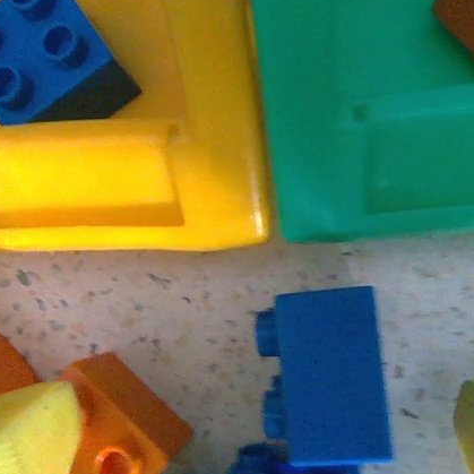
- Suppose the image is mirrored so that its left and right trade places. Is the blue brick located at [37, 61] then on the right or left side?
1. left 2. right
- 2. right
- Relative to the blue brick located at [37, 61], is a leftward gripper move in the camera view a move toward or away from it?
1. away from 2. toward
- 2. toward
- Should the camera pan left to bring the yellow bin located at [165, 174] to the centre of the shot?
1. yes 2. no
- 1. yes
